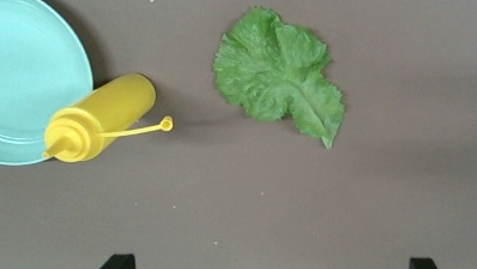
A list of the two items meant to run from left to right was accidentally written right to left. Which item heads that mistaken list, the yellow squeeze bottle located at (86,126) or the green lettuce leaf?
the green lettuce leaf
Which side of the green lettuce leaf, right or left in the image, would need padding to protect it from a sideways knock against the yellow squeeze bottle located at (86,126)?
left
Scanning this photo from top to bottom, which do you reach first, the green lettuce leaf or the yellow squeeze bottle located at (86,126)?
the green lettuce leaf
